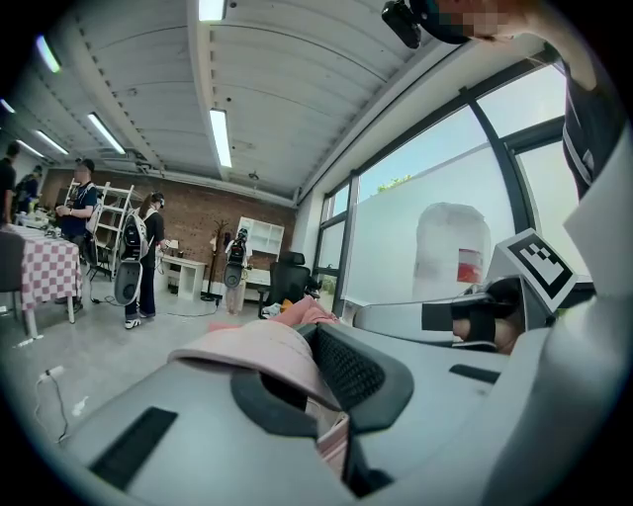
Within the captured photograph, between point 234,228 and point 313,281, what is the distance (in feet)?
8.154

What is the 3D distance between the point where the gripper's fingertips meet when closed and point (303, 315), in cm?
89.1

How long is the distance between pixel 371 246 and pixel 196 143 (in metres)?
3.789

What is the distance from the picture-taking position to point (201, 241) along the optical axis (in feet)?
10.585

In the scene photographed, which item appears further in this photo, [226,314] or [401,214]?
[226,314]

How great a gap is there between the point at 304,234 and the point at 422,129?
266.6 cm

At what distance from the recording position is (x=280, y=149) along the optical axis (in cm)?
244.4

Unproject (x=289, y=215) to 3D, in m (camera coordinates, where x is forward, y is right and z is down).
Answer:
(4.240, -0.798, -1.016)

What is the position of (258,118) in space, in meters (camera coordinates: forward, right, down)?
(1.734, -0.877, -2.007)

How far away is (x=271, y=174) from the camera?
3.279 metres

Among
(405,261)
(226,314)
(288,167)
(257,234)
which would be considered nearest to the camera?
(405,261)

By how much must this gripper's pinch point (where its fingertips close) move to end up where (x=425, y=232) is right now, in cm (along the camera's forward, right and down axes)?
(36.5, 38.8, -12.0)

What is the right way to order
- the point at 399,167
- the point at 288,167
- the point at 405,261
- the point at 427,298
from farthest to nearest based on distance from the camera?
the point at 288,167 → the point at 399,167 → the point at 405,261 → the point at 427,298

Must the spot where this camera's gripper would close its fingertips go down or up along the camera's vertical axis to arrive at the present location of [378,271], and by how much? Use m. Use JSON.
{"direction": "down", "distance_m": 0.180}

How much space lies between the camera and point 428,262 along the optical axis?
45.8cm

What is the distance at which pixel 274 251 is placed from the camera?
378.9cm

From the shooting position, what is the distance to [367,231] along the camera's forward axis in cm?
191.7

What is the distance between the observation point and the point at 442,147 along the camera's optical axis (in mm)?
1028

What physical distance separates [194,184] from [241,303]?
3.227m

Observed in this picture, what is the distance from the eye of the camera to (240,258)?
2697 millimetres

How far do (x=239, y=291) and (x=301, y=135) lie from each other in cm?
308.0

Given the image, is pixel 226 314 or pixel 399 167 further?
pixel 226 314

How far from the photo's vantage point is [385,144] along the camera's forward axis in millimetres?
1667

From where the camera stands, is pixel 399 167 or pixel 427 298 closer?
pixel 427 298

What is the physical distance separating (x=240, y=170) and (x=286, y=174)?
115.2cm

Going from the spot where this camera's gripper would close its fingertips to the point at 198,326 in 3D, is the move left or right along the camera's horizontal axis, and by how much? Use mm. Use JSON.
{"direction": "left", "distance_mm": 1762}

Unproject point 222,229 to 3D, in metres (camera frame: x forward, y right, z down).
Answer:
(3.425, -2.408, -0.538)
